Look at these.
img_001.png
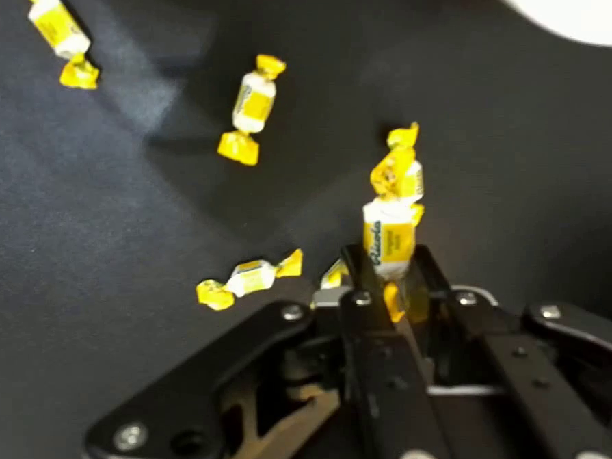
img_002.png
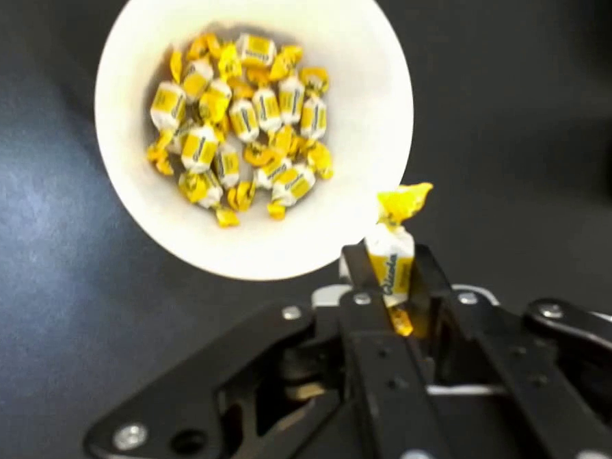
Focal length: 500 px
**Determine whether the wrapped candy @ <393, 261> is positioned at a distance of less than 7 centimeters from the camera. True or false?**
false

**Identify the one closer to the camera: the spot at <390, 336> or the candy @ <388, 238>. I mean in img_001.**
the spot at <390, 336>

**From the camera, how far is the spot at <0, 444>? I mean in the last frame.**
31 centimeters

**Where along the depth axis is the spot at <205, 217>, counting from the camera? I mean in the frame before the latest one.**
27 centimeters

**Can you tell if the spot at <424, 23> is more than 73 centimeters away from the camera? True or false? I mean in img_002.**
false

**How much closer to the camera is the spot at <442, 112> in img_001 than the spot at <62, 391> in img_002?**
4 centimeters

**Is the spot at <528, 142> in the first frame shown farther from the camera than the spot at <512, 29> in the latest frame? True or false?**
false

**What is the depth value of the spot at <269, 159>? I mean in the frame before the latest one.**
27 centimeters

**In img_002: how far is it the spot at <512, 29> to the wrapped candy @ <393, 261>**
30 centimeters

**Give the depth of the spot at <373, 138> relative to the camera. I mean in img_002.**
29 centimeters

